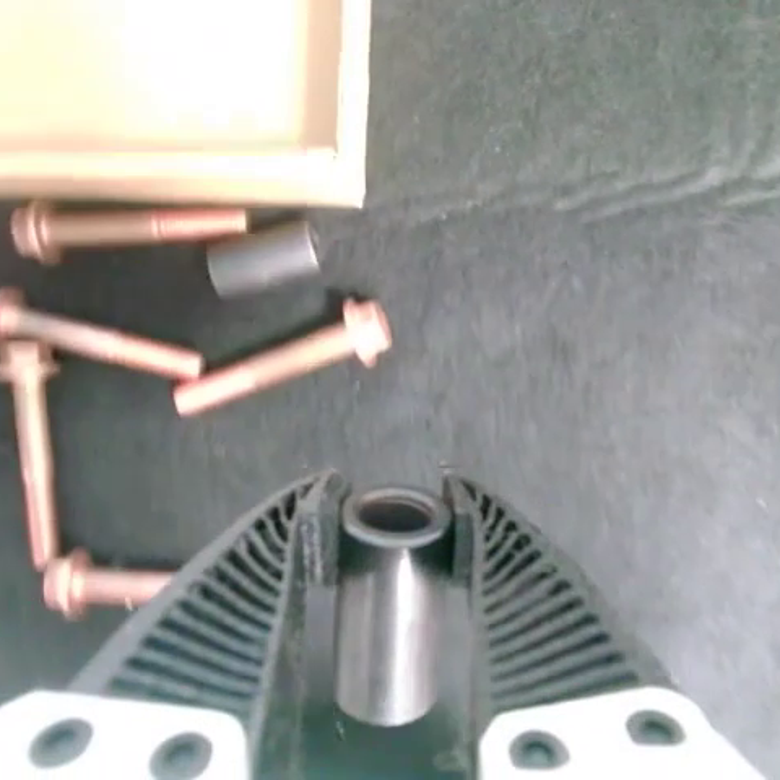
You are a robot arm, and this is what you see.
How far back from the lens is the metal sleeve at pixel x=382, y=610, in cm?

The depth is 12.0 cm.

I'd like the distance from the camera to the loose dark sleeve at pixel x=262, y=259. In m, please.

Its depth is about 0.240 m.

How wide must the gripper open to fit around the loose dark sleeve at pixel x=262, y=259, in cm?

My estimate is 1.8 cm.

